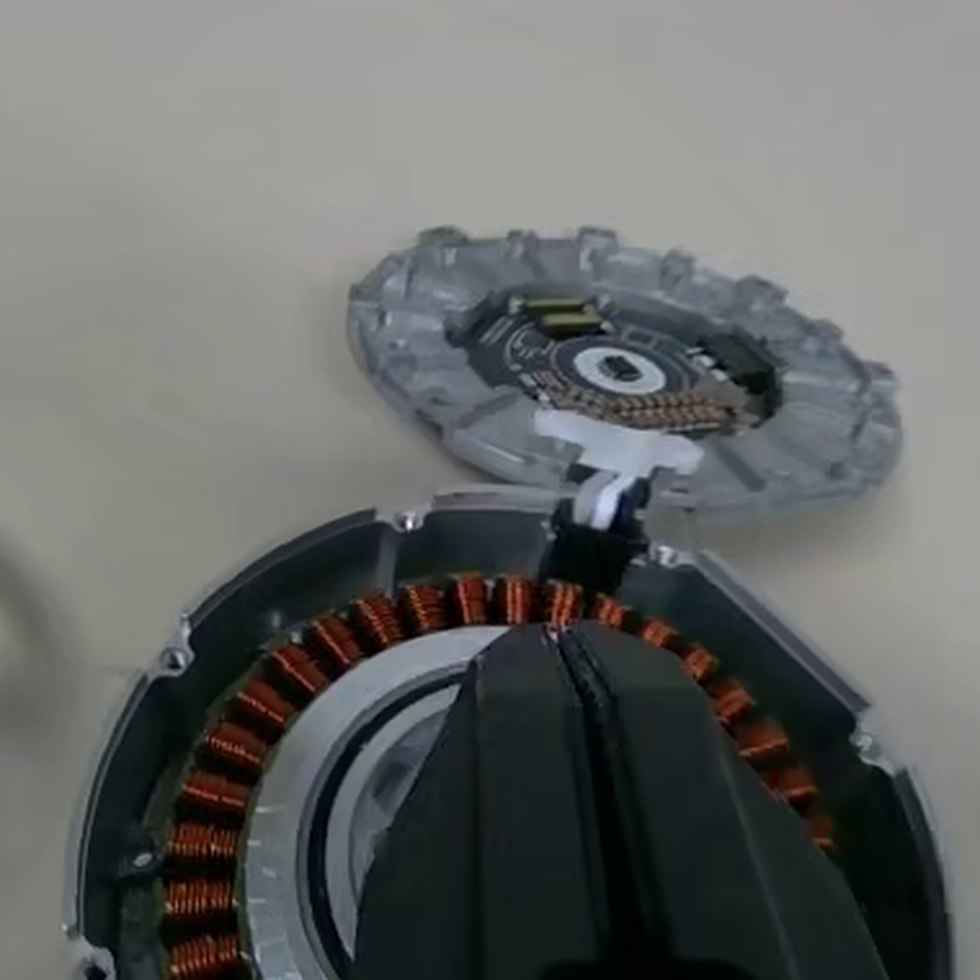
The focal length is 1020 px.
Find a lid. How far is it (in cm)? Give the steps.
Pixel: (491, 333)
Edges: (349, 320), (896, 413)
Size in pixels = √((896 - 349)² + (413 - 320)²) = 555 px
Physical size ≈ 8.7 cm
Distance from the camera = focal length · physical size / size in pixels = 1020 · 8.7 / 555 = 16.0 cm
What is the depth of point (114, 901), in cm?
10.4
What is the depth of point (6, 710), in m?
0.133
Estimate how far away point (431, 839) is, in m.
0.068
